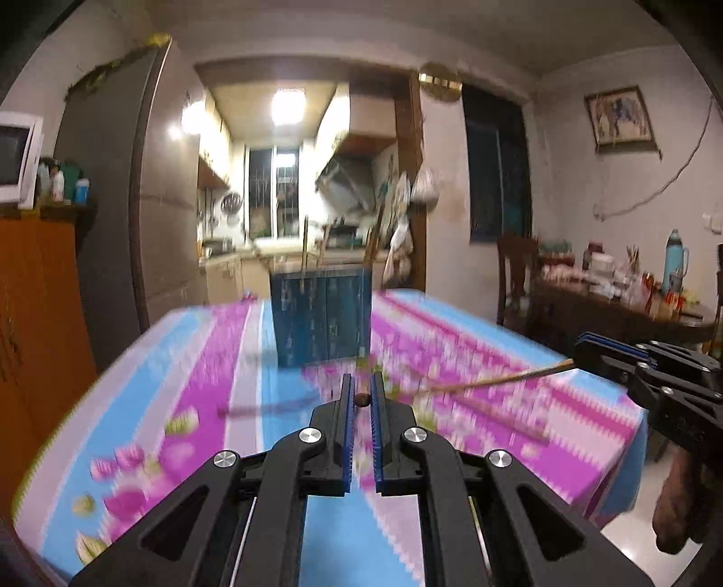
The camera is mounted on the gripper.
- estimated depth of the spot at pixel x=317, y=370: 1.3 feet.
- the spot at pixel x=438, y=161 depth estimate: 5.1 feet.
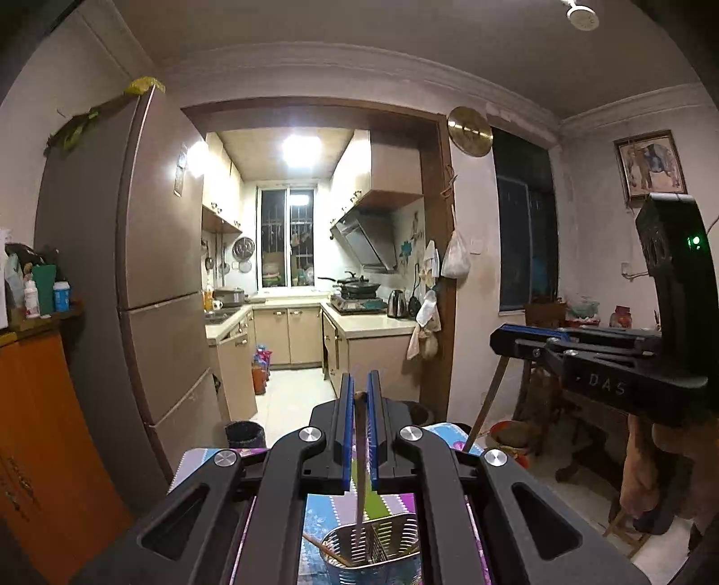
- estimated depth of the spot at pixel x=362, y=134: 5.6 feet.
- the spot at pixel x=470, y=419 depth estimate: 5.5 feet.
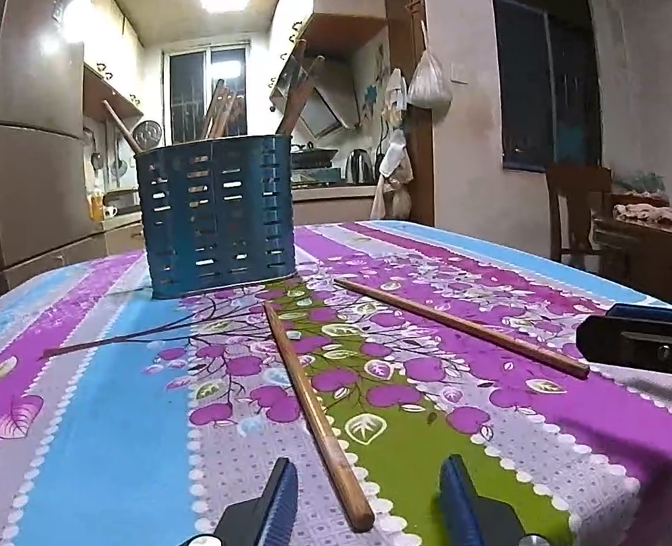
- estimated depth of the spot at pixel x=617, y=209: 4.3 feet.
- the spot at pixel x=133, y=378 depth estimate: 0.7 feet.
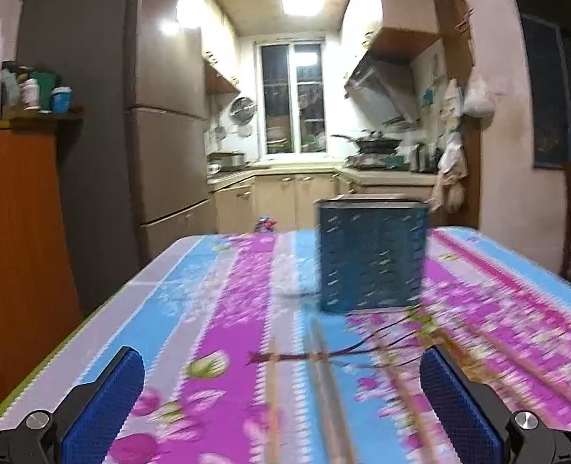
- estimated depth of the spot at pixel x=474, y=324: 1.2 feet.
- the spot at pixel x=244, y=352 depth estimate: 1.2 feet.
